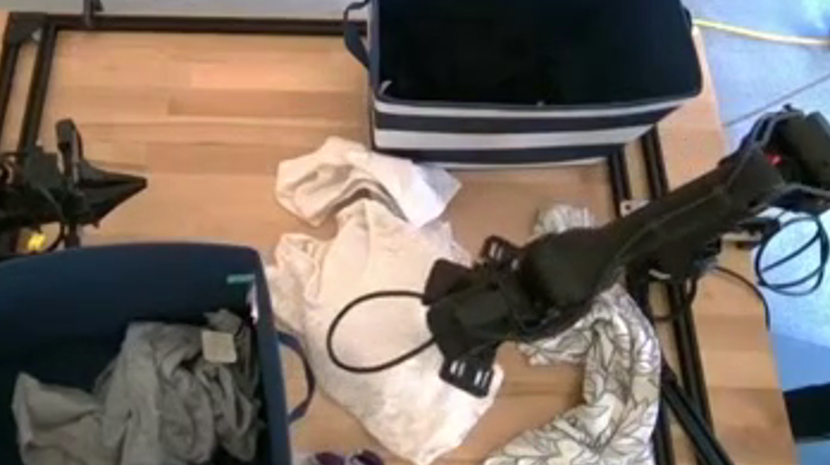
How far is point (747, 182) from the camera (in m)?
0.649
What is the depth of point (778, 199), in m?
0.667
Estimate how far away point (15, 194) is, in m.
0.854
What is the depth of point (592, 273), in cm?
68.5
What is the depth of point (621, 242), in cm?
68.5
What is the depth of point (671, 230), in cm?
66.9
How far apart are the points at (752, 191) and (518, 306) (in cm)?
22.5
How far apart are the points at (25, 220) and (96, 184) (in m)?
0.087
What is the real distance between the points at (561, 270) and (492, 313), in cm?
7.9
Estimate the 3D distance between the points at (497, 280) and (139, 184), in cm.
41.5
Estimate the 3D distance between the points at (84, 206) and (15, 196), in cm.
8.0
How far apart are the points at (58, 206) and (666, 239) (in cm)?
62.1
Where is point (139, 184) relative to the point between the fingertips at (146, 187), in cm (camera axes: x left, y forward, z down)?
0.7, -0.5, -0.3
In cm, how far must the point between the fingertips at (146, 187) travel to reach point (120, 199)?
3.4
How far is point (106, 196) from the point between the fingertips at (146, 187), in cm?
4.8
